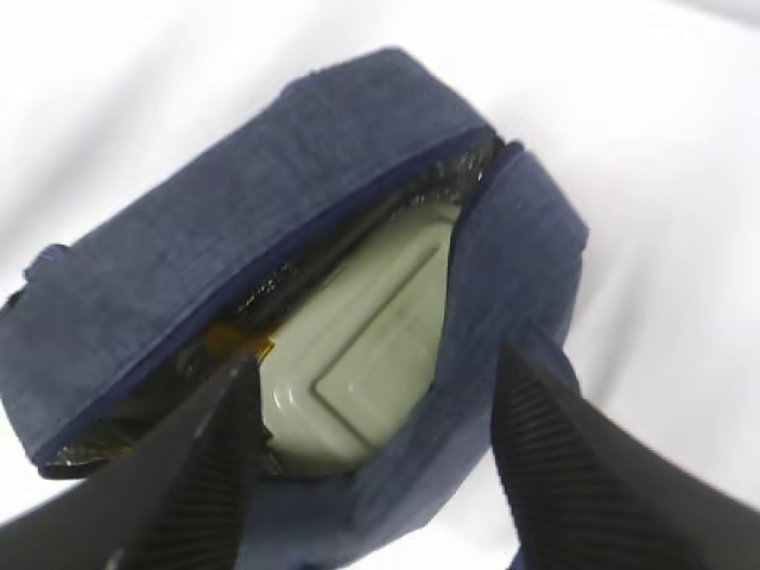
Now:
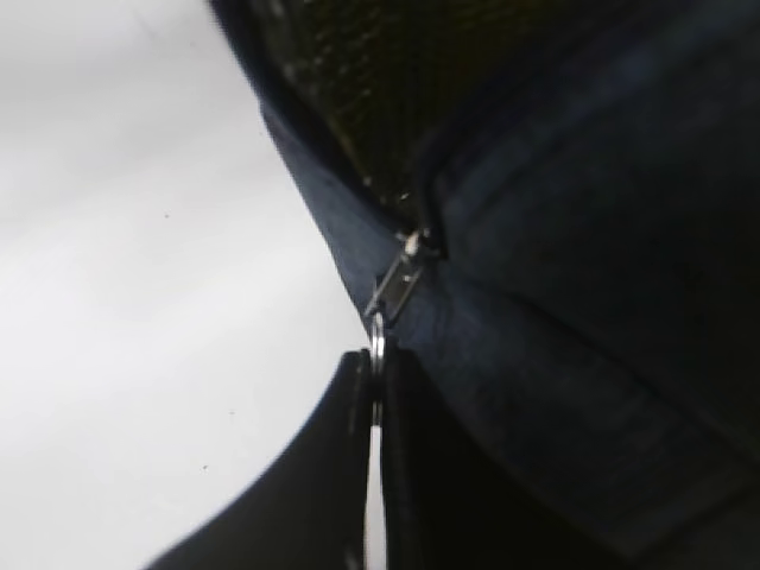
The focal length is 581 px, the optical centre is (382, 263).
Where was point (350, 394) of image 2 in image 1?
on the gripper
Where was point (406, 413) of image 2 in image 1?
on the gripper
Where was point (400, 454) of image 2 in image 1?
on the gripper
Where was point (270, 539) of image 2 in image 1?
on the gripper
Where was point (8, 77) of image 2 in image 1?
out of view
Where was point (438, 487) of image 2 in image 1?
on the gripper
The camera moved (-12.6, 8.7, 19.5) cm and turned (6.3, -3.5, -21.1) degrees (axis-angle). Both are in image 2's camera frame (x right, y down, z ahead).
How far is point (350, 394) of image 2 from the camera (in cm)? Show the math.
Same point in image 1: it moves with the camera, so can't triangulate
Depth by eye: about 9.6 cm
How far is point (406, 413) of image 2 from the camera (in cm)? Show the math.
Same point in image 1: it moves with the camera, so can't triangulate
Depth by eye: about 9.1 cm
